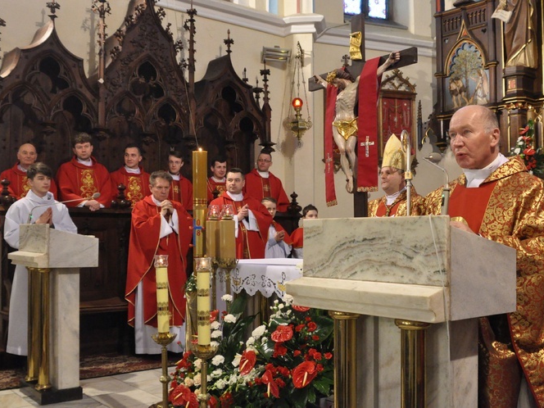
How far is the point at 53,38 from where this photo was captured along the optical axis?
7499 mm

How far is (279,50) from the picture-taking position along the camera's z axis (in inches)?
402

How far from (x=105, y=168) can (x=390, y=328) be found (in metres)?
5.93

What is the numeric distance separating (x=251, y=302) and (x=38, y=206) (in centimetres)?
222

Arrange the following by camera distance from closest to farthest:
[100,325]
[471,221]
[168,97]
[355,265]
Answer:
1. [355,265]
2. [471,221]
3. [100,325]
4. [168,97]

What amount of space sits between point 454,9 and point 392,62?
779 centimetres

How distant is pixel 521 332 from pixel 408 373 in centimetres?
59

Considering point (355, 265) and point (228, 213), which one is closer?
point (355, 265)

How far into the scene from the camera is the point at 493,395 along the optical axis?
7.73ft

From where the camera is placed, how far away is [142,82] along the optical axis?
8.23 m

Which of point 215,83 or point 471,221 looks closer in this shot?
point 471,221

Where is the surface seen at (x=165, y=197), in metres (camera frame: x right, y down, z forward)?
(-1.15, -0.08, 7.03)

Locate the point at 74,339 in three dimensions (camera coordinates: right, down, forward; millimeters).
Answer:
(-1503, 1030, 4933)

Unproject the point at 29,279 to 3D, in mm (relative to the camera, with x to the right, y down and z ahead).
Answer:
(-1926, 601, 5153)

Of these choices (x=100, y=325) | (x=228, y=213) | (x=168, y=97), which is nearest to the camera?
(x=228, y=213)

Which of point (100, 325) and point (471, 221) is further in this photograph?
point (100, 325)

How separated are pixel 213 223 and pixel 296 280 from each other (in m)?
1.72

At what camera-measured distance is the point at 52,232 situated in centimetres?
485

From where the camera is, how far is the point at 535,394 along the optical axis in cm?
240

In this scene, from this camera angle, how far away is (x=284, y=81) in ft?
34.2

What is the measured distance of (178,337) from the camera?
681cm

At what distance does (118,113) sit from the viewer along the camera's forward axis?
8.28 m

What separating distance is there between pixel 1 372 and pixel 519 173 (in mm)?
4898
